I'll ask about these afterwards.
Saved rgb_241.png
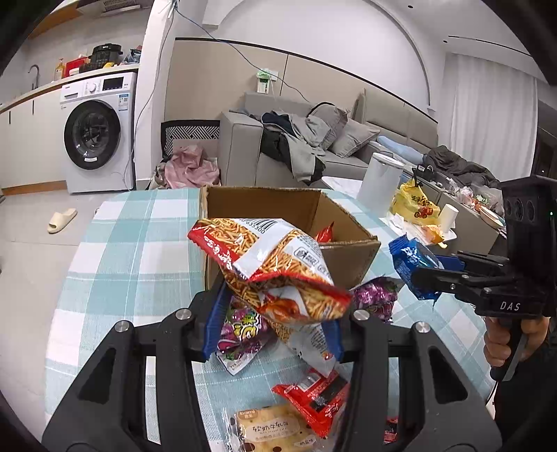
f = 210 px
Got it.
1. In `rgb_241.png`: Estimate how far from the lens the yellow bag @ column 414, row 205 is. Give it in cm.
106.0 cm.
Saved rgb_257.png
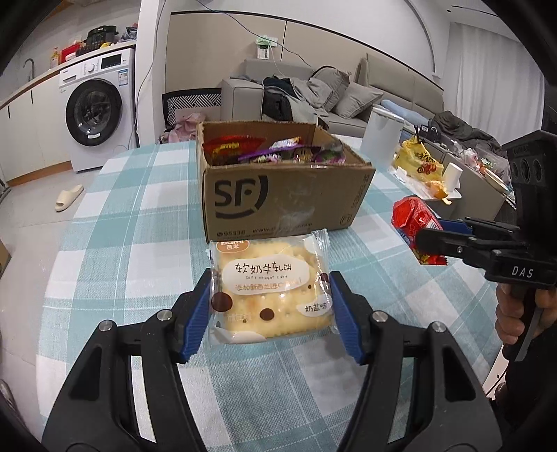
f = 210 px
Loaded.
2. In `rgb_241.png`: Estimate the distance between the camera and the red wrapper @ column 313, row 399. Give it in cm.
19.7 cm.
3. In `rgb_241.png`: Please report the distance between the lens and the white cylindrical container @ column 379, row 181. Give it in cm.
95.4 cm.
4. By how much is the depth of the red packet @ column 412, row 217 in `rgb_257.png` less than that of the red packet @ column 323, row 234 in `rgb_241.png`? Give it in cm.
27.9 cm.
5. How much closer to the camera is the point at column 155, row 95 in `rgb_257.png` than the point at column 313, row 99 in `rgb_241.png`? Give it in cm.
89.5 cm.
